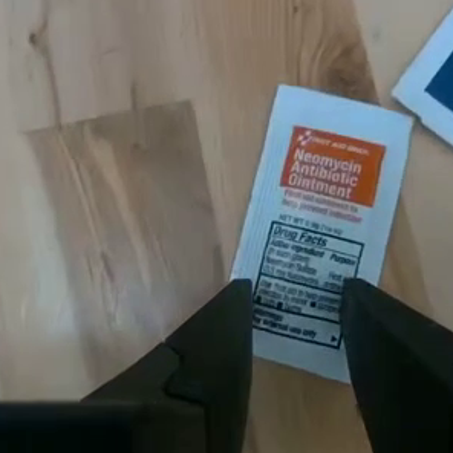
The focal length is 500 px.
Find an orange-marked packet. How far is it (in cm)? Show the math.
Pixel: (335, 150)
Edges: (283, 362), (349, 100)
Size in pixels = sqrt((349 - 283)^2 + (362 - 100)^2) = 270 px
True size: about 5.8 cm
Depth = focal length * true size / size in pixels = 500 * 5.8 / 270 = 10.7 cm
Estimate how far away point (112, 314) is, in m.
0.105
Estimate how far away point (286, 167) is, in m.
0.107
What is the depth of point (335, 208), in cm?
10.6
